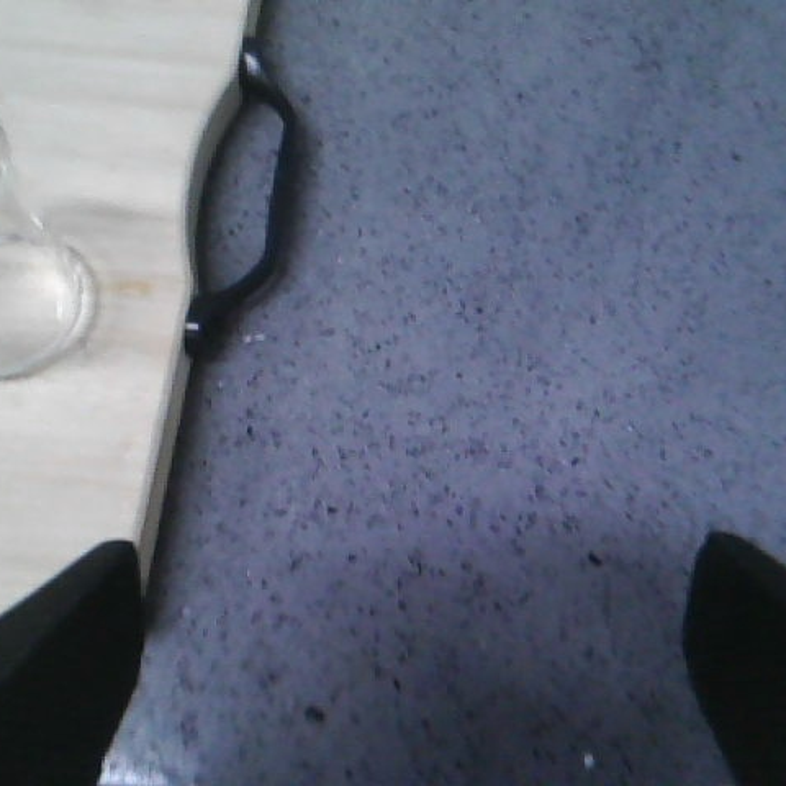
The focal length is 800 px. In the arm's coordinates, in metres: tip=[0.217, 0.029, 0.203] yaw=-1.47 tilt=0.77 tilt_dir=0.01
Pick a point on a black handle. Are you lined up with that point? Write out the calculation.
Black handle: at (208, 310)
Where the gripper would land if it went straight down: (401, 648)
Error right in the image ≈ -0.052 m
Error up in the image ≈ 0.088 m
Image right, in the arm's axes = (cos(yaw), sin(yaw)) = (cos(-1.47), sin(-1.47)) = (0.101, -0.995)
Image up, in the arm's axes = (-sin(yaw), cos(yaw)) = (0.995, 0.101)
Move = error right × image right + error up × image up = -0.052 × (0.101, -0.995) + 0.088 × (0.995, 0.101) = (0.082, 0.061) m
New position = tip + move = (0.217, 0.029) + (0.082, 0.061) = (0.299, 0.090) m
Distance to move = √(0.082² + 0.061²) = 0.102 m
Lined up (within 0.02 m)? 0.102 ≥ 0.02, so no
